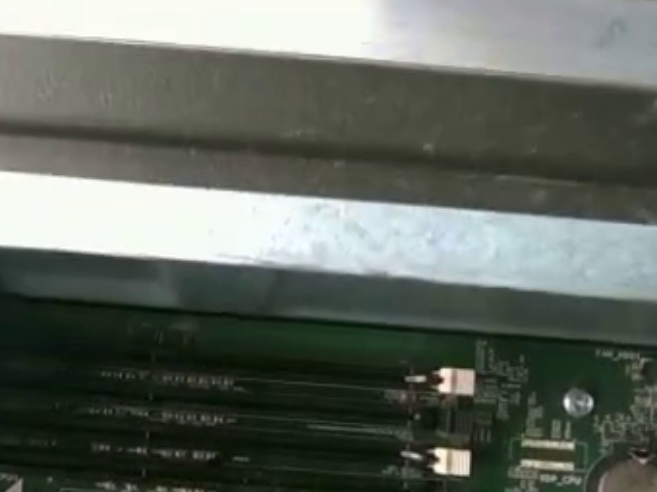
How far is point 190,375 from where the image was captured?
0.206 metres

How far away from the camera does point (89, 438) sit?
200mm

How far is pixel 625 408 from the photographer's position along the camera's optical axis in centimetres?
22.4

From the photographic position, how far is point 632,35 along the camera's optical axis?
269mm

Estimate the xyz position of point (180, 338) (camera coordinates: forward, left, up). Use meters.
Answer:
(0.208, 0.041, -0.026)

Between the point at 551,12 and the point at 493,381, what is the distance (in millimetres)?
127

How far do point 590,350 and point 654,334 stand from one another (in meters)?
0.017

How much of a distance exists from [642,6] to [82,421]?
0.223 m

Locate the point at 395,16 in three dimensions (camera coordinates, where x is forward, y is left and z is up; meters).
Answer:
(0.260, -0.021, 0.075)

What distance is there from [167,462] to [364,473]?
5.4cm

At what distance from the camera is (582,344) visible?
0.735 ft

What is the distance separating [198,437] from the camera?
20.4 centimetres

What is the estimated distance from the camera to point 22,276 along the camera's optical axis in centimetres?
19.1

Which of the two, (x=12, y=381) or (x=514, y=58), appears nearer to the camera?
(x=12, y=381)

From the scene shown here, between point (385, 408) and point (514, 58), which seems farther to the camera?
point (514, 58)

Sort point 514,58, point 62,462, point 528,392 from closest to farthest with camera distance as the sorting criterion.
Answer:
point 62,462, point 528,392, point 514,58

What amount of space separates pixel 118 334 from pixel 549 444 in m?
0.124

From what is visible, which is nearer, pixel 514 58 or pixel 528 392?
pixel 528 392

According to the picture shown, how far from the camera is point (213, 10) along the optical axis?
0.252 metres

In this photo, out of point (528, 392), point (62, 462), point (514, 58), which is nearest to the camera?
point (62, 462)

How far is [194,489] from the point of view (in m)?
0.202

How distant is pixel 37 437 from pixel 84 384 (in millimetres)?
19

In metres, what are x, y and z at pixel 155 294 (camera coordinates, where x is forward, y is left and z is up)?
(0.200, 0.046, -0.013)
